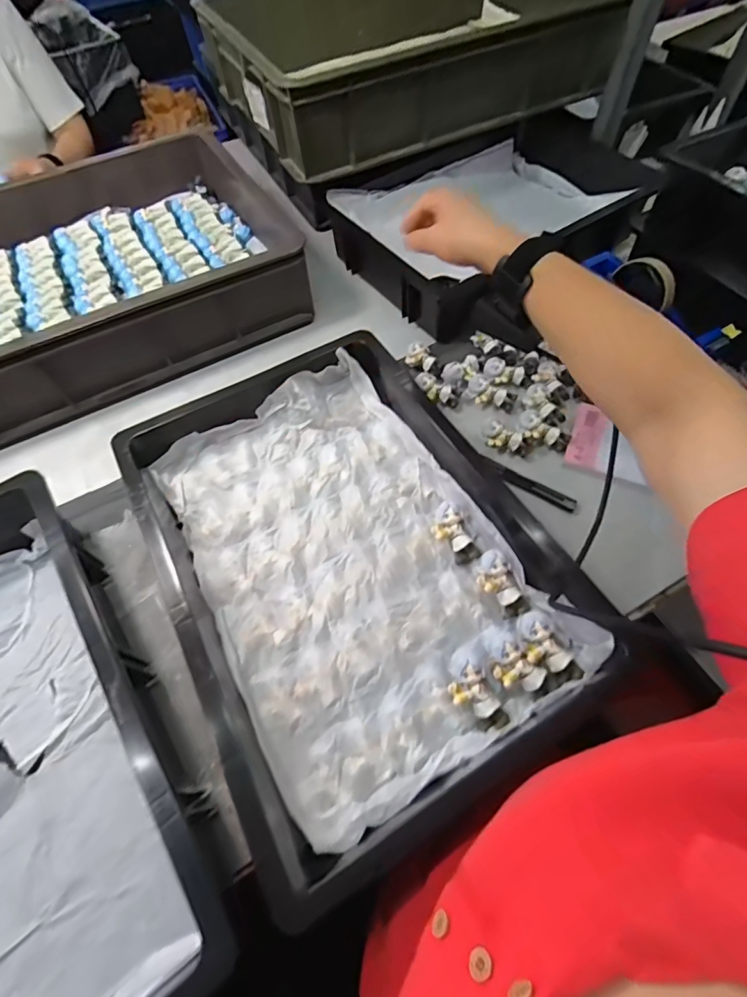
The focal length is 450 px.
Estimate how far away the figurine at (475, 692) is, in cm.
36.8
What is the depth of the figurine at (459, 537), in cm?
43.8
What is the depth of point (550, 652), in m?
0.368
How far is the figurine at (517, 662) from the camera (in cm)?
37.4
